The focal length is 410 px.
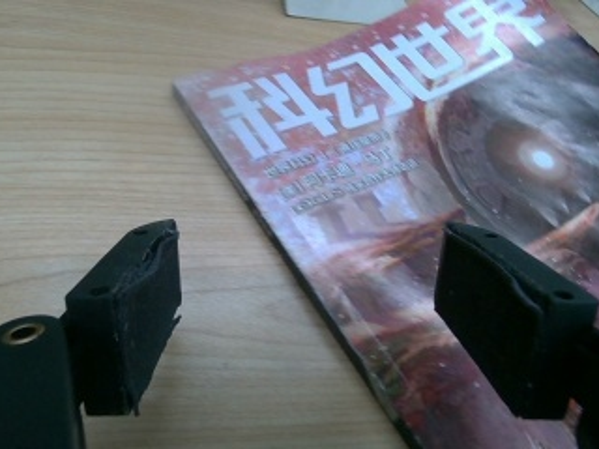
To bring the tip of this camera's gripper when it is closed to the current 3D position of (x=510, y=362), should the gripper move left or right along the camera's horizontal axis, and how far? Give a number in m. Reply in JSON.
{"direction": "right", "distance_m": 0.037}

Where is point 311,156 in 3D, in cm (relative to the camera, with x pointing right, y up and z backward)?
(0.4, 2.6, -15.7)

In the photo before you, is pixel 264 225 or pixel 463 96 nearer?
pixel 264 225

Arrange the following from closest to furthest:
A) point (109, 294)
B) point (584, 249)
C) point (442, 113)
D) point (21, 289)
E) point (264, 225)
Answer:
point (109, 294) → point (21, 289) → point (264, 225) → point (584, 249) → point (442, 113)

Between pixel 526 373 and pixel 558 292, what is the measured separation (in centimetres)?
1.5

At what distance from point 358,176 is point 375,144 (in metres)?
0.02

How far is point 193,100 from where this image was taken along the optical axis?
0.16m

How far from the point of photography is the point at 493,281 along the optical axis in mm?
81

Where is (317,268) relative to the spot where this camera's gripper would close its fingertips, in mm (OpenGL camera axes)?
(4, -6, -17)

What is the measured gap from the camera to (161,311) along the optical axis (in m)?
0.08

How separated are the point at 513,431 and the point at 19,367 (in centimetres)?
11.3

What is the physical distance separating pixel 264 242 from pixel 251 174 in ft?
0.08

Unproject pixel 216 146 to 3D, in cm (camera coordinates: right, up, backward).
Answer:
(-3.1, 2.9, -15.0)

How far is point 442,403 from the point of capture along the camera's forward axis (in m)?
0.12

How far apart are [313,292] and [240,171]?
0.05 meters

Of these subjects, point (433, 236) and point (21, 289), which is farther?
point (433, 236)

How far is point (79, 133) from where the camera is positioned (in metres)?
0.15

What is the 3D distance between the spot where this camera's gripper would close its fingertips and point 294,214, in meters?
0.03

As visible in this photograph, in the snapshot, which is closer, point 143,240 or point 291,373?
point 143,240

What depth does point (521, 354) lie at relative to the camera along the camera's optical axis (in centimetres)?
7.3

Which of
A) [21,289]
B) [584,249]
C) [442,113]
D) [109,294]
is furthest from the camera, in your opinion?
[442,113]

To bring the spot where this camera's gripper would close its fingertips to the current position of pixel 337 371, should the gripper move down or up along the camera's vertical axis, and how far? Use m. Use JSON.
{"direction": "down", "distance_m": 0.035}

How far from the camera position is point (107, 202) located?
0.432ft

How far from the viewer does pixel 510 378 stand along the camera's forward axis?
7.6 cm

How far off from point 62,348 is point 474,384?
4.39 inches

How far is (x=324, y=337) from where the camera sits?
12.4 cm

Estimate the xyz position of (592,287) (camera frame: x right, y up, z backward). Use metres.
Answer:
(0.106, -0.023, -0.155)
